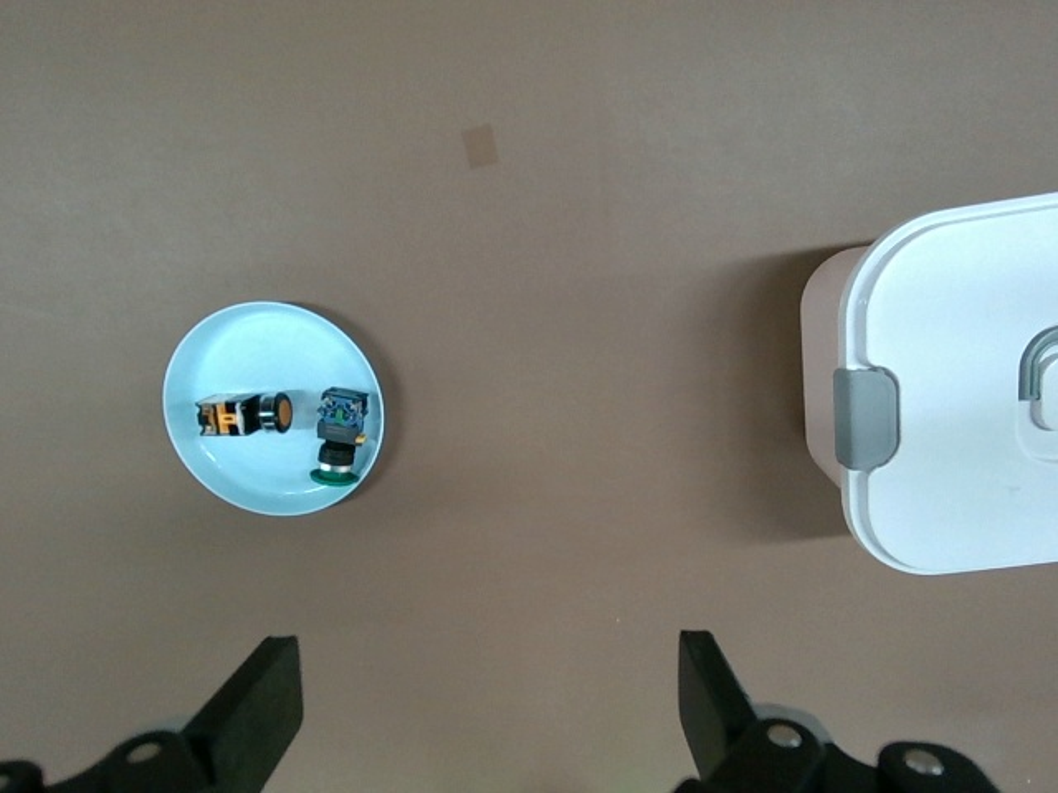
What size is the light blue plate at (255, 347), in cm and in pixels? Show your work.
Physical span ≈ 18.2 cm
Edge pixels: (164, 408), (382, 408)
Span in pixels = 382 − 164 = 218 px
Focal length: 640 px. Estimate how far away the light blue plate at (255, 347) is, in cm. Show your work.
Distance = focal length × physical span ÷ span in pixels = 640 × 18.2 ÷ 218 = 53.4 cm
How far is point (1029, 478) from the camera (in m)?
0.40
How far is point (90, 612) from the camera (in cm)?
59.5
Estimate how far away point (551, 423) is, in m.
0.55
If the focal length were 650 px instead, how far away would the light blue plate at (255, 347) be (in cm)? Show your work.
Distance = focal length × physical span ÷ span in pixels = 650 × 18.2 ÷ 218 = 54.3 cm
